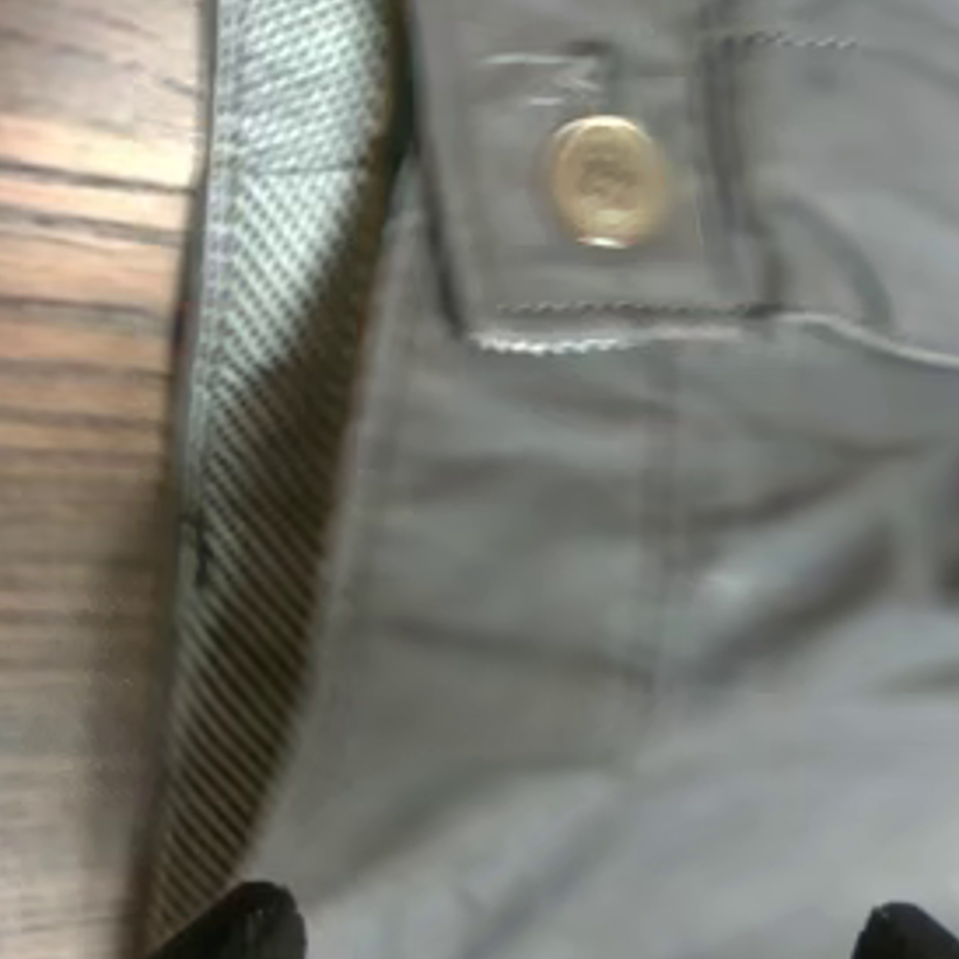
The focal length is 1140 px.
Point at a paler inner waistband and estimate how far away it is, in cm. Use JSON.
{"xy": [278, 435], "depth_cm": 14.3}
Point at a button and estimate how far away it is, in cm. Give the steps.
Pixel: (596, 183)
Edges: (607, 117), (607, 246)
Size in pixels = 246 − 117 = 129 px
Physical size ≈ 1.6 cm
Distance = focal length × physical size ÷ size in pixels = 1140 × 1.6 ÷ 129 = 14.1 cm
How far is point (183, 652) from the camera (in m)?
0.148
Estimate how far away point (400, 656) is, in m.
0.157
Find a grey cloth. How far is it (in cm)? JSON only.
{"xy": [932, 680], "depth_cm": 19.9}
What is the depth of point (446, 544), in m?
0.155
